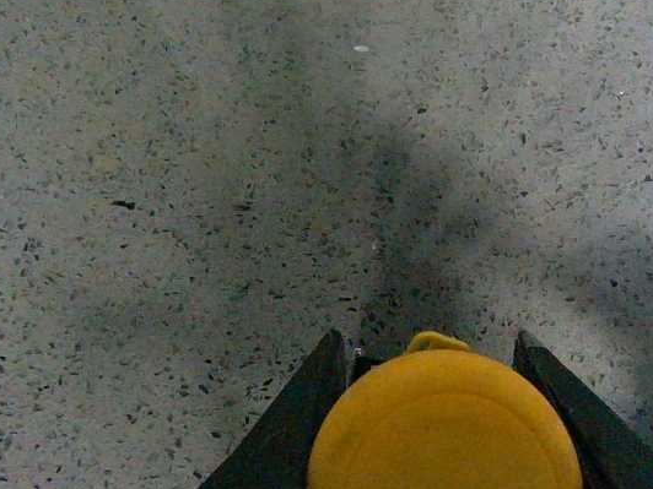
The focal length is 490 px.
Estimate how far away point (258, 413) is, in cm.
12.8
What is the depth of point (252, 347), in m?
0.133
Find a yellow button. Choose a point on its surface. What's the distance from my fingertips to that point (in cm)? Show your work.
Where the fingertips would meet: pixel (423, 348), depth ~ 10.2 cm
Yellow button: pixel (442, 440), depth ~ 6.5 cm
Ahead = object depth - fingertip depth = 6.5 - 10.2 = -3.7 cm
Right of the fingertips ~ -0.1 cm
Down from the fingertips ~ 0.5 cm
Total distance = sqrt(ahead**2 + right**2 + down**2) = sqrt((-3.7)**2 + (-0.1)**2 + 0.5**2) = 3.7 cm
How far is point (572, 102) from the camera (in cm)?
16.0
